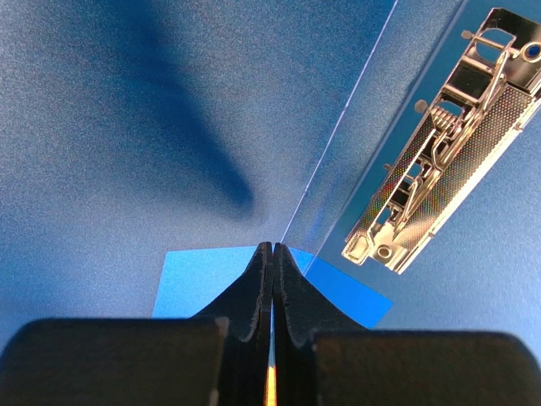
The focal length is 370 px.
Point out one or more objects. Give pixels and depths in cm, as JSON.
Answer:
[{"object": "clip", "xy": [451, 144], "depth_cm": 12.9}]

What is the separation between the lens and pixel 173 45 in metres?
0.10

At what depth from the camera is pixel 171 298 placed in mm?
172

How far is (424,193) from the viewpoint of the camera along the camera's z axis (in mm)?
139

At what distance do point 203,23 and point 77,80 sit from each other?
3.6 cm

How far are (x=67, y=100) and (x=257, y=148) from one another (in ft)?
0.20

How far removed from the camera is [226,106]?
11.6 cm

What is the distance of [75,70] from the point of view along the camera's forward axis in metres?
0.09

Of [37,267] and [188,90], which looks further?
[37,267]

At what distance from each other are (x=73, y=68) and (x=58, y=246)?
0.07m

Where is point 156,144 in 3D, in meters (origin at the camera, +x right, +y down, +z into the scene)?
(-0.036, -0.018, 0.116)

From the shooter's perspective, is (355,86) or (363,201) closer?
(355,86)

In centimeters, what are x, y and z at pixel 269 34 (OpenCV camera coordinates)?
(0.0, -4.9, 10.6)

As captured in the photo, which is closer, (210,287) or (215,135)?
(215,135)

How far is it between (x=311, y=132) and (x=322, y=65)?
26 mm

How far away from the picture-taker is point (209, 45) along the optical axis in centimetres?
10.2

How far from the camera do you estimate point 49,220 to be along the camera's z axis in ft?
0.40

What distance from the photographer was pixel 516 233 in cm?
15.3
